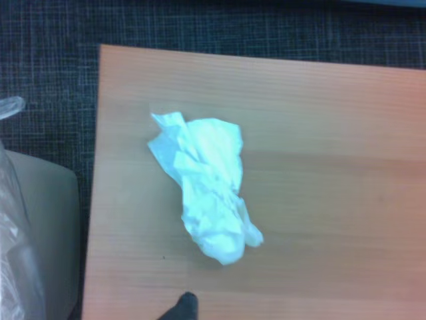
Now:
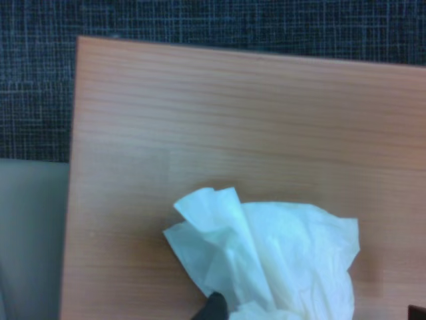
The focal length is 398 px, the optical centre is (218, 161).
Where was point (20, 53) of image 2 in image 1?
[27, 80]
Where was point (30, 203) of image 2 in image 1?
[44, 186]
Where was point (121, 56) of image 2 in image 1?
[124, 57]
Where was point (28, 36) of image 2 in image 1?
[34, 66]
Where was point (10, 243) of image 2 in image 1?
[33, 209]
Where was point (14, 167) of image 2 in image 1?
[32, 158]
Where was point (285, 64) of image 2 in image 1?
[206, 60]
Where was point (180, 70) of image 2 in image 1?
[154, 63]
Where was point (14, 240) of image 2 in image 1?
[34, 208]
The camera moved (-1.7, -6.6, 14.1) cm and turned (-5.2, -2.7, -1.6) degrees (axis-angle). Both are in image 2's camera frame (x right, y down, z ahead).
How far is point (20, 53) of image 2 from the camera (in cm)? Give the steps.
Match in image 1: (27, 80)
Lens distortion: small
Corrected for the turn = (27, 80) rotated by (5.2, 2.7, 1.6) degrees = (48, 39)
Shift in x = 48 - 20 = 28 px
Pixels from centre = 48 - 218 = -170 px
Depth = (focal length * move right - pixels from centre * move ahead) / shift = (398 * (-1.7) - (-170) * 14.1) / 28 = (-676.6 - (-2397)) / 28 = 1720.4 / 28 = 61.4 cm
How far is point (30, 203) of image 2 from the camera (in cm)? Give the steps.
Match in image 1: (44, 186)
Lens distortion: small
Corrected for the turn = (44, 186) rotated by (5.2, 2.7, 1.6) degrees = (66, 145)
Shift in y = 145 - 203 = -58 px
Pixels from centre = 145 - 161 = -16 px
Depth = (focal length * move down - pixels from centre * move ahead) / shift = (398 * (-6.6) - (-16) * 14.1) / (-58) = (-2626.8 - (-225.6)) / (-58) = -2401.2 / (-58) = 41.4 cm
